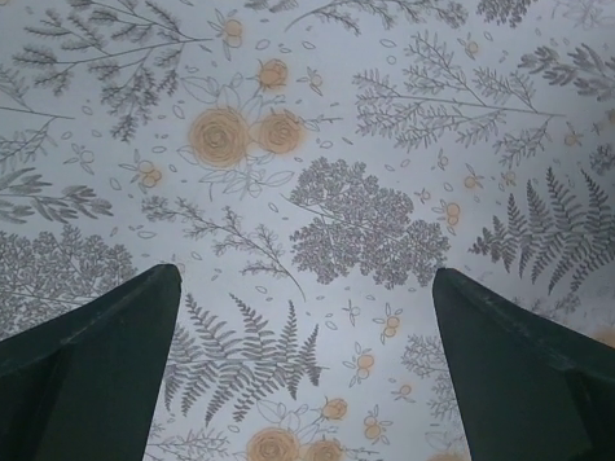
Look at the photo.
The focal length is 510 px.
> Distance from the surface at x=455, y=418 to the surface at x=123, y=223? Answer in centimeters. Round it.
approx. 30 centimeters
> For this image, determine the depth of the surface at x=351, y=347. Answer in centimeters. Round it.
approx. 39 centimeters
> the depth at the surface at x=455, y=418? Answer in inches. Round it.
approx. 16 inches
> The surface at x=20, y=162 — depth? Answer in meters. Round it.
approx. 0.32 meters
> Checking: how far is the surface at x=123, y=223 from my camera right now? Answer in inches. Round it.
approx. 13 inches
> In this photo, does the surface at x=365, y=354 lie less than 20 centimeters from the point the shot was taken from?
no
